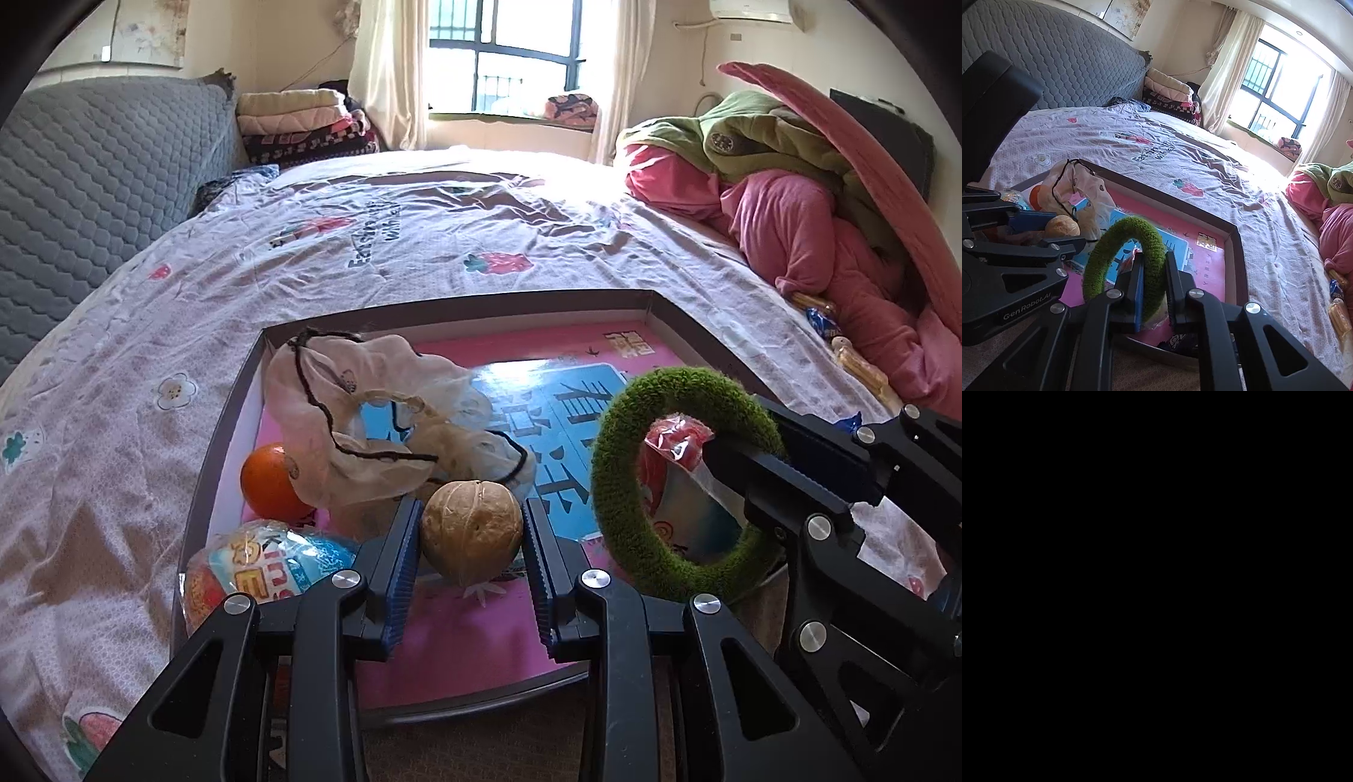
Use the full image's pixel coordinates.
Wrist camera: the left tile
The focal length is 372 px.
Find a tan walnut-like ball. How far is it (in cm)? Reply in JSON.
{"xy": [471, 530], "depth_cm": 10.0}
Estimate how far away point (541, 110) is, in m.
2.059
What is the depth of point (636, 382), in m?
0.106
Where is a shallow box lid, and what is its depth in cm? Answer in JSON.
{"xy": [674, 313], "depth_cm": 25.1}
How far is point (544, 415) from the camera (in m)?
0.199
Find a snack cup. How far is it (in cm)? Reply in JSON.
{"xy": [265, 566], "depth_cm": 8.4}
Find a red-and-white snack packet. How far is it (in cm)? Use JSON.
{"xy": [680, 481], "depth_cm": 11.3}
